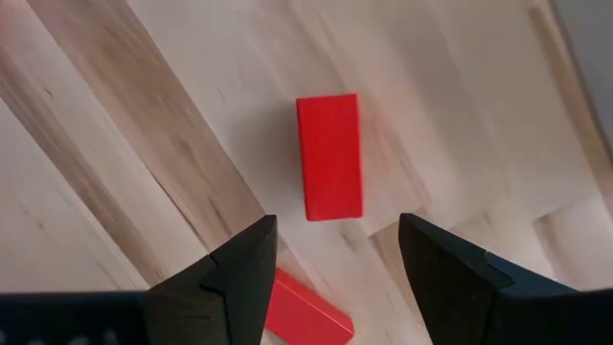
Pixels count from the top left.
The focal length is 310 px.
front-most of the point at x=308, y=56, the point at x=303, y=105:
point at x=303, y=105
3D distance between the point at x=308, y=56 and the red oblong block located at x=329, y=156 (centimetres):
6.0
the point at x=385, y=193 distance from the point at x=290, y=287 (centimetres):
7.8
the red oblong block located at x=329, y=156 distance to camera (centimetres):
14.6
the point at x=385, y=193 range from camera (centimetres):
18.2
